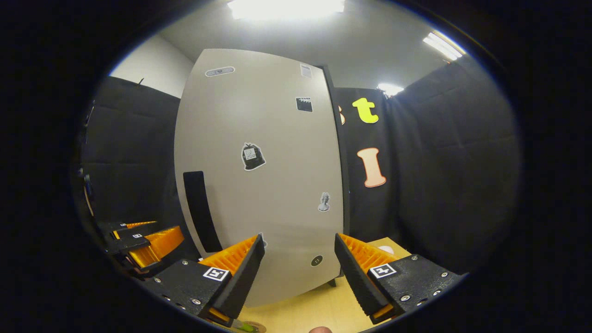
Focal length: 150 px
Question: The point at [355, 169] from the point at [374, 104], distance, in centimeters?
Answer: The distance from the point at [355, 169] to the point at [374, 104] is 69.8 centimetres.

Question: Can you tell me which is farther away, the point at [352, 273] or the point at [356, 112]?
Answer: From the camera's viewpoint, the farther of the point at [352, 273] and the point at [356, 112] is the point at [356, 112].

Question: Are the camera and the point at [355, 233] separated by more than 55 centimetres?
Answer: Yes.

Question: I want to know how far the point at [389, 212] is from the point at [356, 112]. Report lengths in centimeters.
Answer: The segment joining the point at [389, 212] and the point at [356, 112] has a length of 90.2 centimetres.

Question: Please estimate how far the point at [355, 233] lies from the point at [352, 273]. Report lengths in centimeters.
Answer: The point at [355, 233] and the point at [352, 273] sit about 92.3 centimetres from each other.

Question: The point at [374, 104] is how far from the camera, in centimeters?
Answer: The depth of the point at [374, 104] is 102.7 centimetres.

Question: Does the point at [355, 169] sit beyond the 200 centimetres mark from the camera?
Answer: No.

